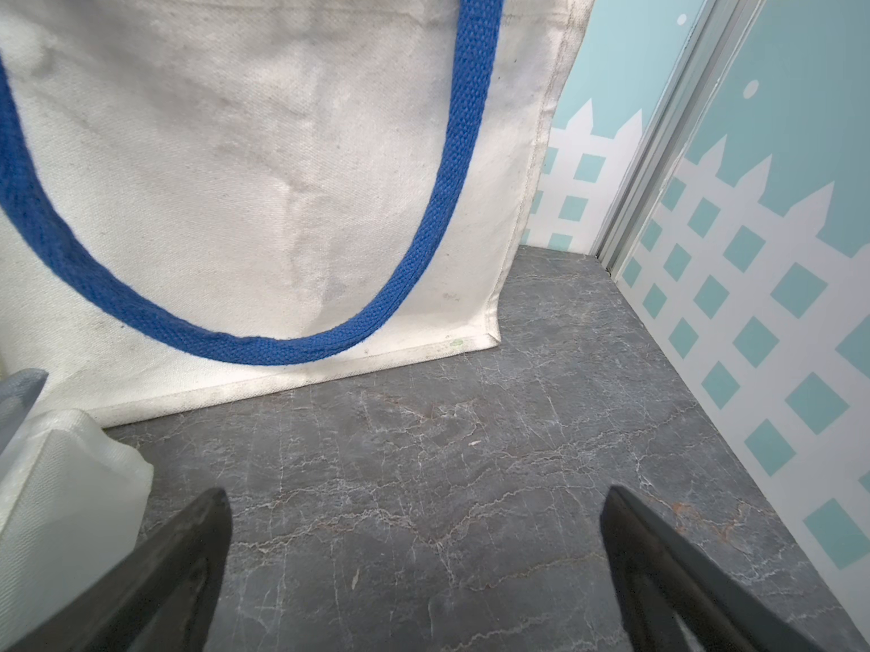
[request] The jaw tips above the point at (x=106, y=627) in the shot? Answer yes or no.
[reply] Yes
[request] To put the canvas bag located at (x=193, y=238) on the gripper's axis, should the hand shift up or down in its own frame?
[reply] Up
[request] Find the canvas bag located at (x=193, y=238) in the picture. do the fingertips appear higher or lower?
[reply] Lower
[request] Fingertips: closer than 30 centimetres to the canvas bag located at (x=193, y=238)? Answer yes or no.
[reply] Yes
